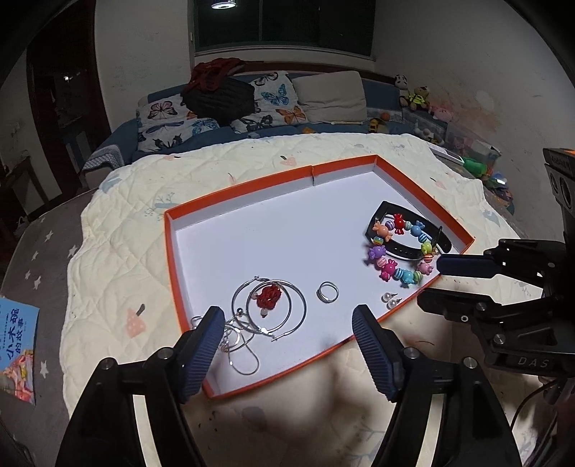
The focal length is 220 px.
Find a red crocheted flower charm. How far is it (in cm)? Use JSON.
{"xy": [267, 296], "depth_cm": 17.3}
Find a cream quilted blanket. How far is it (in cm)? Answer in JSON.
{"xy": [118, 229], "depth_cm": 22.3}
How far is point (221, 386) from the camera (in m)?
0.14
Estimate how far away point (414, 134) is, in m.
1.38
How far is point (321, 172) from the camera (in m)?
0.27
